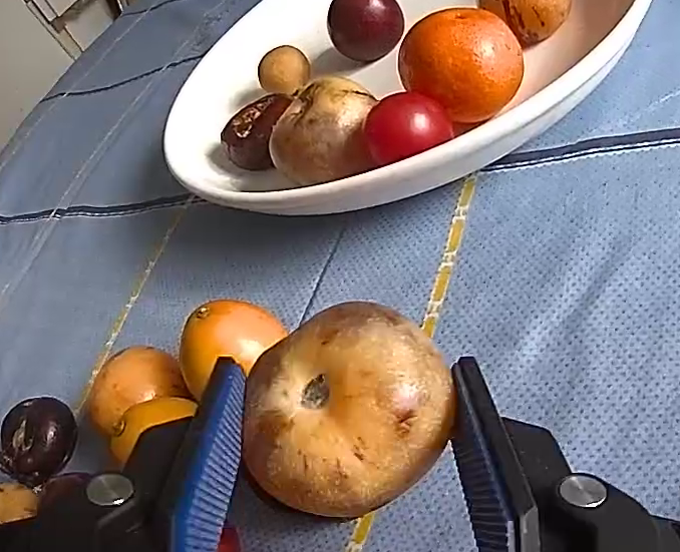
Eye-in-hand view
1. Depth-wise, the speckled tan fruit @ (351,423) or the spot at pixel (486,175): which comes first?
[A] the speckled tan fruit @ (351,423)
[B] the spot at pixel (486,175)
[A]
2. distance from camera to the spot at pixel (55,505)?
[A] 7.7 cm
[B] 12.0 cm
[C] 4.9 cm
[A]
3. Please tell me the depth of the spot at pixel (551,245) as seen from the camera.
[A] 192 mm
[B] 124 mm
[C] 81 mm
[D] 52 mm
[A]
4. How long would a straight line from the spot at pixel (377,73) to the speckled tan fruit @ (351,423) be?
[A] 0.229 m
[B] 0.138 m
[A]
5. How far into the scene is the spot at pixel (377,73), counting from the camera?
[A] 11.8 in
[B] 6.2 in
[A]
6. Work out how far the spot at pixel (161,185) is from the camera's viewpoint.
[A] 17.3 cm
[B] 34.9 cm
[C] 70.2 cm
[B]
